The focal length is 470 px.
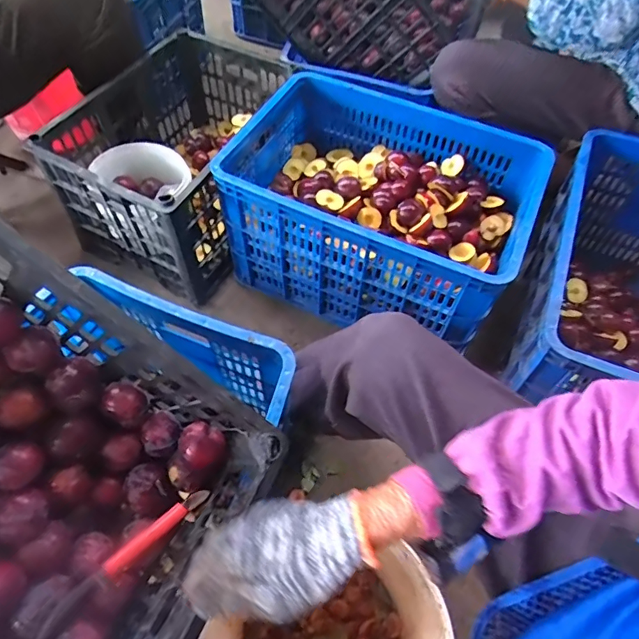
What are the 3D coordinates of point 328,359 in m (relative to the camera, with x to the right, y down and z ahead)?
(0.011, 0.050, 0.585)

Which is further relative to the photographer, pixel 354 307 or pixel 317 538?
pixel 354 307

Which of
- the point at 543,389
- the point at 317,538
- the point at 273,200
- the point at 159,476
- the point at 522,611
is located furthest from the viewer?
the point at 273,200

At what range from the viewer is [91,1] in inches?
34.94

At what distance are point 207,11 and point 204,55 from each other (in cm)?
77.7

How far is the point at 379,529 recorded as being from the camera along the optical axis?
0.342m

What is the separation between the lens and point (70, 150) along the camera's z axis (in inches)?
36.73

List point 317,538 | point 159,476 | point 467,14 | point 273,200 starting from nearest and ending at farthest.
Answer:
point 317,538
point 159,476
point 273,200
point 467,14

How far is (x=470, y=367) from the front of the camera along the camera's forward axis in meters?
0.482

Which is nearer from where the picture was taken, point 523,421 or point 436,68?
point 523,421

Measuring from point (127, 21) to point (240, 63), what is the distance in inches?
9.65

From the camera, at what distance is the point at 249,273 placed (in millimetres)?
1024

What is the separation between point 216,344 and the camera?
0.676 metres

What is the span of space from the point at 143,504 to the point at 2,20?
2.884 ft

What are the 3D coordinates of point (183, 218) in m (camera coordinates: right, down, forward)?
(-0.246, -0.183, 0.854)

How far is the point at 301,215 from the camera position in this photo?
2.588 ft

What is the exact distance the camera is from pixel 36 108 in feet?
3.862

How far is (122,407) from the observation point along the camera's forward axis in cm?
53.9

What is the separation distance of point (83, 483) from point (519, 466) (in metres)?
0.448

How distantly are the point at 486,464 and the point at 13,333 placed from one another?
1.519 ft

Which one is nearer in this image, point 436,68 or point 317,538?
point 317,538

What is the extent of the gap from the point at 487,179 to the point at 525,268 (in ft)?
0.781

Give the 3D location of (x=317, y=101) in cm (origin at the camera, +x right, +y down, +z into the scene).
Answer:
(-0.5, -47.1, 101.6)
